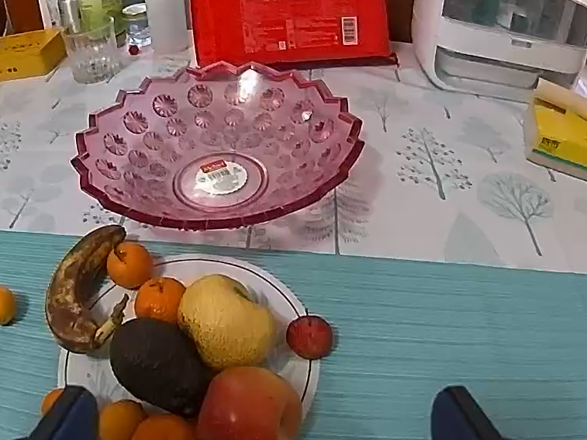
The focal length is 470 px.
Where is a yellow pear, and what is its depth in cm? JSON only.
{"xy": [228, 320], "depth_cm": 30.6}
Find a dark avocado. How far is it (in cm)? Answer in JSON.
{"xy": [157, 362], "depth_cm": 29.7}
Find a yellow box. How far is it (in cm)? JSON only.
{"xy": [578, 141], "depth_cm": 46.6}
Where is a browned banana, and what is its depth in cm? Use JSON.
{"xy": [73, 297], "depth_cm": 35.5}
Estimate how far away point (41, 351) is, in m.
0.355
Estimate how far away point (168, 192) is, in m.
0.472
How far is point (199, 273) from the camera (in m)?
0.409
